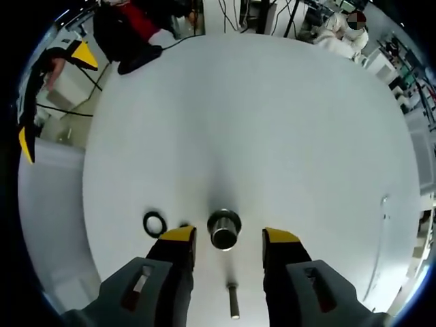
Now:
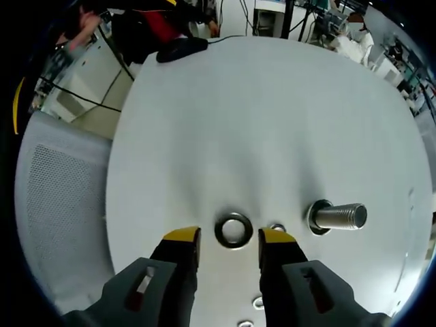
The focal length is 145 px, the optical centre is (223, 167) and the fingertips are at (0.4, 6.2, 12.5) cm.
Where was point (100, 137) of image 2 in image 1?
[74, 148]
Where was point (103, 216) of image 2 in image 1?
[82, 213]
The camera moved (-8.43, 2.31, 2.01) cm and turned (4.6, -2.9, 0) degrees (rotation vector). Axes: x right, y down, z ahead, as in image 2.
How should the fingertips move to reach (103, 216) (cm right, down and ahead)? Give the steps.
Match in image 1: (82, 213)
Lens distortion: too large to triangulate
Estimated depth ≈ 14.0 cm
Right of the camera ≈ -16.6 cm
Down from the camera ≈ 6.9 cm
From the fingertips = (right, down, depth) - fingertips = (-16.6, 6.9, 14.0) - (0.4, 6.2, 12.5) = (-17.0, 0.7, 1.5) cm
Is that point where the fingertips would close? no
